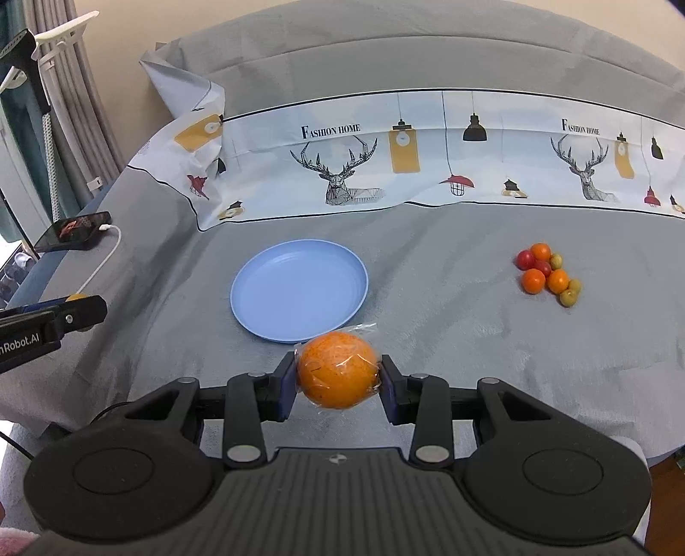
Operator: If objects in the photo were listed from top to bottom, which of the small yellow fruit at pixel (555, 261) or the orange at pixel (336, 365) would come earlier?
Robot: the small yellow fruit
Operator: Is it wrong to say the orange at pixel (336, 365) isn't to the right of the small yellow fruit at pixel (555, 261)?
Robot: no
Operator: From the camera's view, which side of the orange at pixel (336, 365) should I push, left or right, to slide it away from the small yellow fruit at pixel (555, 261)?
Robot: right
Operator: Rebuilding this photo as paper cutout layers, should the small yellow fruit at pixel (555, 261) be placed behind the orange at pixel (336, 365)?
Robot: yes
